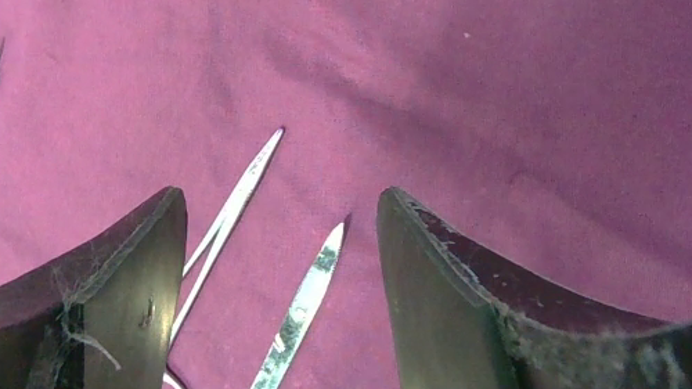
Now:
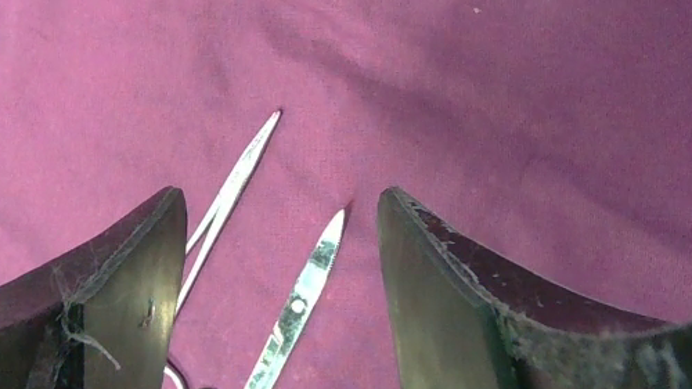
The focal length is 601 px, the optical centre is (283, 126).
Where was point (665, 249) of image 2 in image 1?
[642, 255]
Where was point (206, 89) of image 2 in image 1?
[212, 108]
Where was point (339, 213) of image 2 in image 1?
[339, 226]
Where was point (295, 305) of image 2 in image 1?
[296, 313]
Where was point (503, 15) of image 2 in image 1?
[491, 40]
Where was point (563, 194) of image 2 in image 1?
[549, 205]
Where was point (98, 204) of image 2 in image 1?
[105, 219]
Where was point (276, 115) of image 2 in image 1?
[278, 133]
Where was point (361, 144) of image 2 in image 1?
[360, 160]
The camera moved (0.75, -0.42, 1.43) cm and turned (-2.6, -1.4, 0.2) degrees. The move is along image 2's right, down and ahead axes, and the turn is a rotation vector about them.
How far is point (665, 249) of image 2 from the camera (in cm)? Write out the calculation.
Match in image 1: (642, 255)
Lens distortion: small
Without the rotation = (642, 255) rotated by (2.6, 1.4, -0.2) degrees = (659, 227)
Disparity in y = 227 − 249 = -22 px
Pixels from centre = 227 − 126 = 101 px
Depth = (focal length × move down − pixels from centre × move ahead) ÷ disparity = (601 × (-0.42) − 101 × 1.43) ÷ (-22) = (-252.42 − 144.43) ÷ (-22) = -396.85 ÷ (-22) = 18.0 cm
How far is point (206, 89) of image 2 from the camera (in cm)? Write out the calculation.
Match in image 1: (212, 108)
Lens distortion: small
Without the rotation = (212, 108) rotated by (2.6, 1.4, -0.2) degrees = (227, 81)
Disparity in x = 227 − 206 = 21 px
Pixels from centre = 227 − 283 = -56 px
Depth = (focal length × move right − pixels from centre × move ahead) ÷ disparity = (601 × 0.75 − (-56) × 1.43) ÷ 21 = (450.75 − (-80.08)) ÷ 21 = 530.83 ÷ 21 = 25.3 cm
